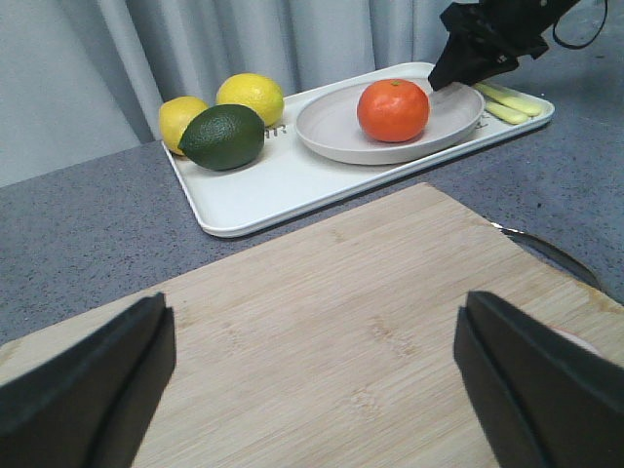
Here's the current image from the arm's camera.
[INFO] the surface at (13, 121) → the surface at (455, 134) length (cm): 46
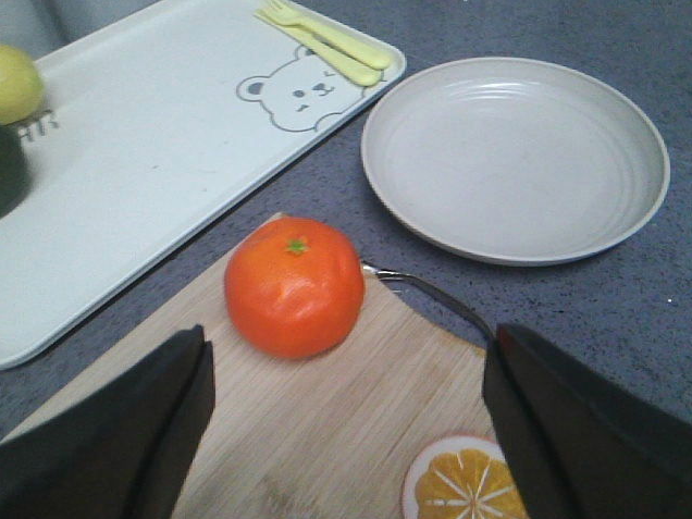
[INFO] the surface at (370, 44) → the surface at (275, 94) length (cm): 10
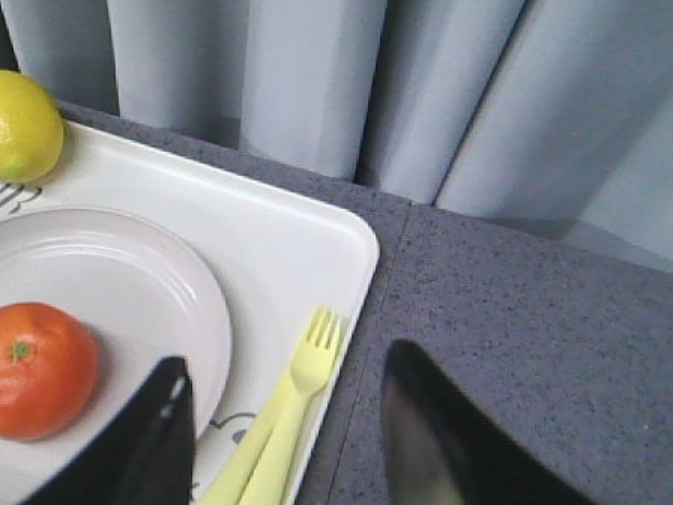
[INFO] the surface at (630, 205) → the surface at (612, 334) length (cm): 9
